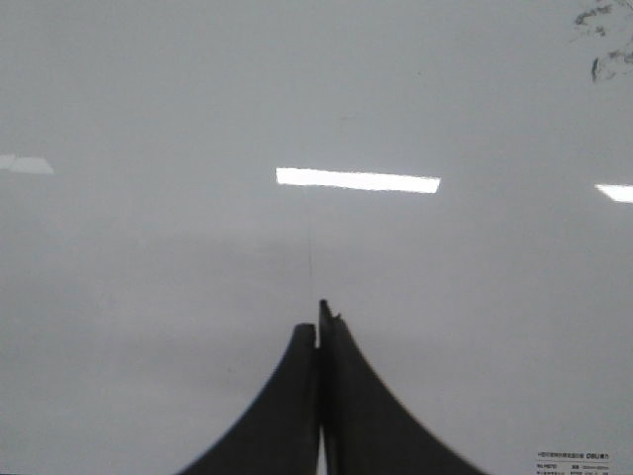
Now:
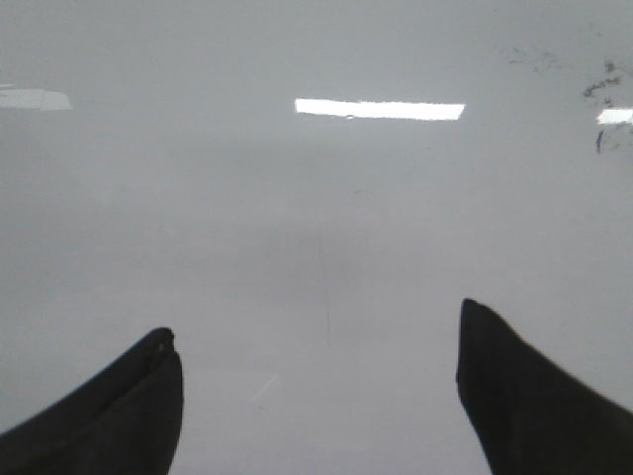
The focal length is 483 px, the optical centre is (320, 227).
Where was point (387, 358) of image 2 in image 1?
[373, 297]
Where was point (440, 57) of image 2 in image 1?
out of view
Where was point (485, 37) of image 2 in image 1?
out of view
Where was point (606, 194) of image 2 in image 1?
[605, 120]
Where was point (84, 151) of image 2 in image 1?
[50, 66]
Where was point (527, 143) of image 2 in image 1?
[520, 67]
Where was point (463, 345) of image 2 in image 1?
on the gripper
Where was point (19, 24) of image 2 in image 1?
out of view
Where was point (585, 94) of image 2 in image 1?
[576, 21]
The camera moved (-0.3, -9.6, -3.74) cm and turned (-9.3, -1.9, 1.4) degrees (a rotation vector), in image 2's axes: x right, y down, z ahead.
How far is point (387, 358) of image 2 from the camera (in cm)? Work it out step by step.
Match in image 1: (373, 297)
Lens distortion: small
With the camera's turn undone = (373, 297) rotated by (9.3, 1.9, -1.4) degrees = (389, 217)
Disparity in y = 217 - 358 = -141 px
Pixels from centre = 217 - 227 = -10 px
Depth = (focal length * move down - pixels from centre * move ahead) / disparity = (483 * (-9.6) - (-10) * (-3.74)) / (-141) = (-4636.8 - 37.4) / (-141) = -4674.2 / (-141) = 33.2 cm
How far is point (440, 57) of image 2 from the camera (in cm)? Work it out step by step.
Match in image 1: out of view, so can't triangulate
Depth by eye ≈ 31.6 cm
